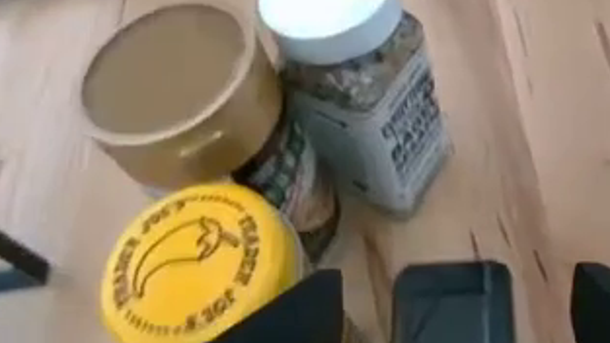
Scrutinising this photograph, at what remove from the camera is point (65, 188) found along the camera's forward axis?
1.138 feet

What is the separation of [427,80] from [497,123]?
66mm

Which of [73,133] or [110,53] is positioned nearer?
[110,53]

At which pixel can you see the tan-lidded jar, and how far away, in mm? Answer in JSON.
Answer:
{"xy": [180, 90], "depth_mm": 196}

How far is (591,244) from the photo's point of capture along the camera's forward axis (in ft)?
0.775

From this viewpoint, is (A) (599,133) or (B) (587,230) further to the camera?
(A) (599,133)

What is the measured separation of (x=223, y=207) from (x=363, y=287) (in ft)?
0.365

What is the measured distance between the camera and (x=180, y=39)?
208 millimetres

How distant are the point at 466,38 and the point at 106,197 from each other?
0.652 feet

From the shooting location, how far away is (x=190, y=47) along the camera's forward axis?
205 millimetres

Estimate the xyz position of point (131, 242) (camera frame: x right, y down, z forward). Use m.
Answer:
(-0.043, 0.018, 0.168)

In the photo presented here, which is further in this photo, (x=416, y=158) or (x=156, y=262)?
(x=416, y=158)

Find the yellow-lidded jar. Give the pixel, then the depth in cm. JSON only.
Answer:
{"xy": [201, 275], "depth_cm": 15.5}

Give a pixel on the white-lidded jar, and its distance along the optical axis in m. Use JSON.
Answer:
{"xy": [347, 49], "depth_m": 0.196}

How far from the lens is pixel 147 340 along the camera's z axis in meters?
0.151

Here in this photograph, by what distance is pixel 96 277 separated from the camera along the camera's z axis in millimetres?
307

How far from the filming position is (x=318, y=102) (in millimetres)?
222

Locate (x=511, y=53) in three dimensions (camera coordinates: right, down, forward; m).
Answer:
(0.103, -0.059, 0.304)

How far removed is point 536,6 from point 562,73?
0.160 feet

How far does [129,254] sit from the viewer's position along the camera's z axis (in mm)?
166
